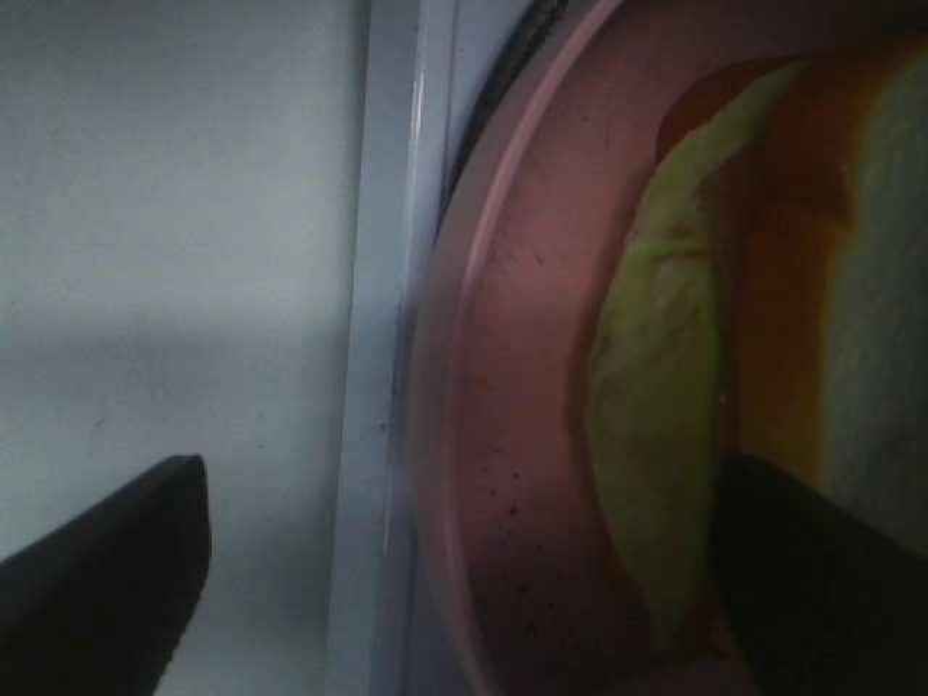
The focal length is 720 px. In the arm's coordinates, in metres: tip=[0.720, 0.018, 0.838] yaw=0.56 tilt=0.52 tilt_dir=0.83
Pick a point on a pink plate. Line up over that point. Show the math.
Pink plate: pixel (514, 540)
Going straight down, the gripper lands at: (448, 495)
Offset right in the image ~ 0.029 m
Offset up in the image ~ -0.027 m
Image right, in the arm's axes = (cos(yaw), sin(yaw)) = (cos(0.56), sin(0.56)) = (0.847, 0.531)
Image up, in the arm's axes = (-sin(yaw), cos(yaw)) = (-0.531, 0.847)
Move = offset right * image right + offset up * image up = 0.029 * (0.847, 0.531) + (-0.027) * (-0.531, 0.847) = (0.039, -0.007) m
Goal = tip + move = (0.720, 0.018) + (0.039, -0.007) = (0.759, 0.011) m
Distance to move = sqrt(0.039**2 + (-0.007)**2) = 0.040 m
Lined up before the move (within 0.02 m)? 0.040 >= 0.02, so no
